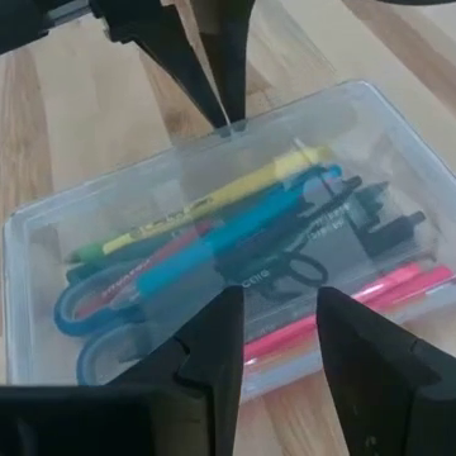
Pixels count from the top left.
gap fingertips the pink marker at (389, 284):
10.8 cm
